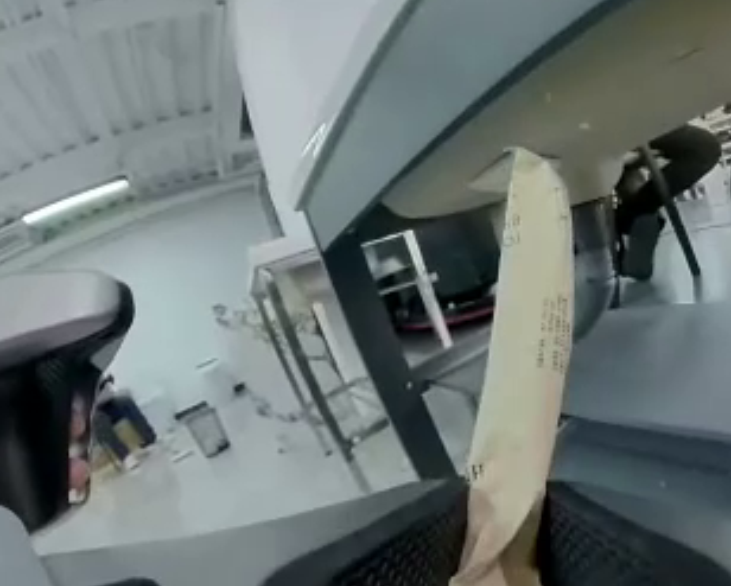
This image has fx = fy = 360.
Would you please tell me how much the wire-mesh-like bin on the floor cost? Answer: I'm sorry, but I can't tell its price from a photo.
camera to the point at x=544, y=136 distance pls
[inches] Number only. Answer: 9.1
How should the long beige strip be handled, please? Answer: Please grip it firmly but pull gently and steadily, so that it doesn't tear.
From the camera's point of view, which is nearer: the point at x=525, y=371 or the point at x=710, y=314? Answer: point at x=525, y=371
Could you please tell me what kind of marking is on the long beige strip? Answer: Small dark printed text
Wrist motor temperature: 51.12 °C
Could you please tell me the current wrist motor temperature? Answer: 51.12 °C
